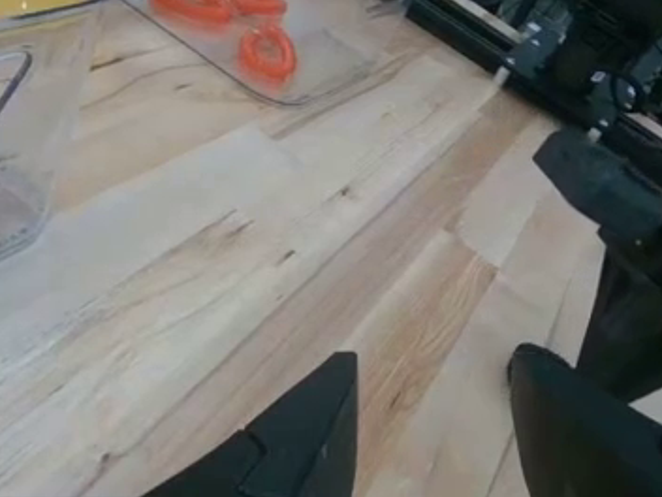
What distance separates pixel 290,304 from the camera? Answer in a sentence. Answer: The depth is 29.3 centimeters.
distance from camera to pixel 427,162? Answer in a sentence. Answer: Its depth is about 44.4 centimeters.
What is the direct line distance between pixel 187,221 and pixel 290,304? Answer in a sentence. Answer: The distance is about 6.7 centimeters.
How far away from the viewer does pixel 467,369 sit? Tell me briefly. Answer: 30.4 centimeters or so.
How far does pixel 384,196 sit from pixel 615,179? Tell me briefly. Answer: Best guess: 18.0 centimeters.
